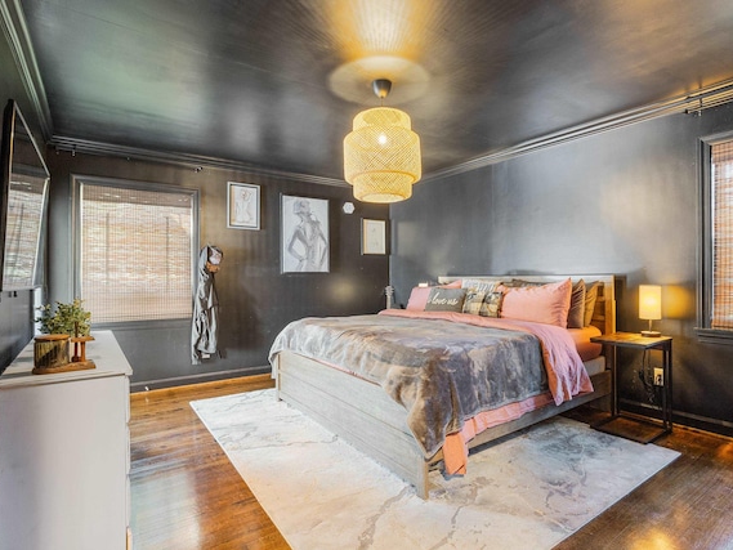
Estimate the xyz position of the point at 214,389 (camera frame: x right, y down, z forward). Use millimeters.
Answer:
(-1686, 1277, 4601)

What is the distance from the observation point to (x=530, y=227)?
14.3 ft

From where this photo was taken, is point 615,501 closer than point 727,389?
Yes

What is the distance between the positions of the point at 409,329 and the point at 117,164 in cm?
356

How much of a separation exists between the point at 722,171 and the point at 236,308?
4918mm

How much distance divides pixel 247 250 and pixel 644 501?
14.8ft

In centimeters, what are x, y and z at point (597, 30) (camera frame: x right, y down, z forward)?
(130, -137, 223)

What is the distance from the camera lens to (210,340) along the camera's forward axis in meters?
4.66

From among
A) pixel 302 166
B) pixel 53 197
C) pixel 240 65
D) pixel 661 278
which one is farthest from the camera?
pixel 302 166

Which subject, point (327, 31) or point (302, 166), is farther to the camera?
point (302, 166)

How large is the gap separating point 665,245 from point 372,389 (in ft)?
8.85

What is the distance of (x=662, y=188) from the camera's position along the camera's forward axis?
10.8 ft

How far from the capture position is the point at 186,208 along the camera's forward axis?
4.76 m

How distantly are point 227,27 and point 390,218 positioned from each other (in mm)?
4223

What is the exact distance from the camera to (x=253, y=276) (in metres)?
5.18

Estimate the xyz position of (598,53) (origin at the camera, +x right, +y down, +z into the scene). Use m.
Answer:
(1.44, -1.38, 2.47)

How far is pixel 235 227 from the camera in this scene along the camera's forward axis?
198 inches

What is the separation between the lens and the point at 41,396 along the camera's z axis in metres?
1.65

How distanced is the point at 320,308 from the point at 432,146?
2.64 m

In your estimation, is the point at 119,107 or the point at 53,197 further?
the point at 53,197

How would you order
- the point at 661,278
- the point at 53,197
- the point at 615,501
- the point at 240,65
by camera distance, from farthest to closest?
1. the point at 53,197
2. the point at 661,278
3. the point at 240,65
4. the point at 615,501

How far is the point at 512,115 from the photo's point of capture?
3506 millimetres

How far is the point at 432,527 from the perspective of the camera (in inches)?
77.3
